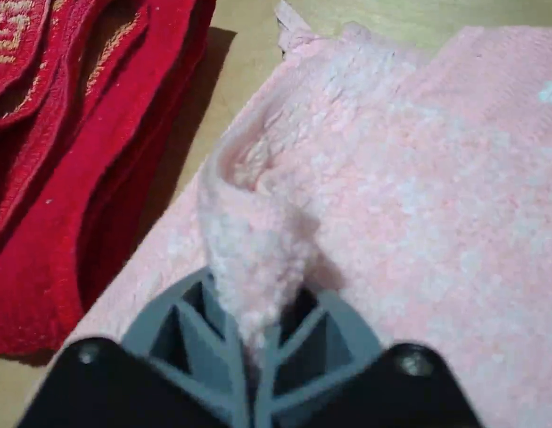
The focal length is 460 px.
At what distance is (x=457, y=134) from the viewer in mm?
151

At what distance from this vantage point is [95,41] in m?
0.179

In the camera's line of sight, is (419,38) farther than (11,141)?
Yes

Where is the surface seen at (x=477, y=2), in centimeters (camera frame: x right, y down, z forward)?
(10.2, -10.3, 21.3)

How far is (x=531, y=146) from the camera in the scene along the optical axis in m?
0.145

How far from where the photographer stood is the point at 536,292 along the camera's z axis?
0.404 ft

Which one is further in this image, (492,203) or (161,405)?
(492,203)

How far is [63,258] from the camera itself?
12.4 centimetres

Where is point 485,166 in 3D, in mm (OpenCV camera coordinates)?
(67, -14, 144)

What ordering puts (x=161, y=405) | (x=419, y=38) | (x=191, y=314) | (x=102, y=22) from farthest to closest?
1. (x=419, y=38)
2. (x=102, y=22)
3. (x=191, y=314)
4. (x=161, y=405)

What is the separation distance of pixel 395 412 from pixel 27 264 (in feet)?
0.344

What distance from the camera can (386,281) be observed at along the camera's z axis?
5.10 inches

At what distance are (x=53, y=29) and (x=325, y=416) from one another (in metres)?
0.188

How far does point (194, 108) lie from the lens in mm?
198

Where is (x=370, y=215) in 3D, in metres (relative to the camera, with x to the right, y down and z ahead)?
(0.029, 0.001, 0.141)

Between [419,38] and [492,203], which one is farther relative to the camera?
[419,38]

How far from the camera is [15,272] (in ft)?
0.413

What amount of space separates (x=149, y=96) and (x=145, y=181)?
0.032 meters

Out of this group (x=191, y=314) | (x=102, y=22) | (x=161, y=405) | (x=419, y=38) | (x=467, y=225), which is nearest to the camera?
(x=161, y=405)

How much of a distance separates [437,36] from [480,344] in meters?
0.144

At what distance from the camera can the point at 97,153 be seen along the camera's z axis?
0.472ft

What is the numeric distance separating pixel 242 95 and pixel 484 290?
0.409ft

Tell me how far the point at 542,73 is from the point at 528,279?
83 millimetres
